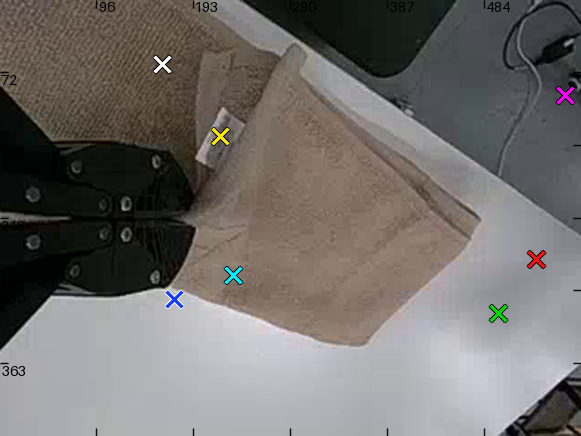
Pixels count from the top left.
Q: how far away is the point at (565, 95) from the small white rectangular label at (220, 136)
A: 152.4 centimeters
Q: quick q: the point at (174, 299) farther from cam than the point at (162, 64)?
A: yes
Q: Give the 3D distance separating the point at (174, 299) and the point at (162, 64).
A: 19.0 centimeters
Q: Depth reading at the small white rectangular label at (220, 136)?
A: 23.6 centimeters
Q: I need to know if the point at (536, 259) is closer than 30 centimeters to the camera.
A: no
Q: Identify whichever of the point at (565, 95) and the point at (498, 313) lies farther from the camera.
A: the point at (565, 95)
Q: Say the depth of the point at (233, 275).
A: 31.3 centimeters
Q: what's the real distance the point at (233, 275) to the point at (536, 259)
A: 35.6 centimeters
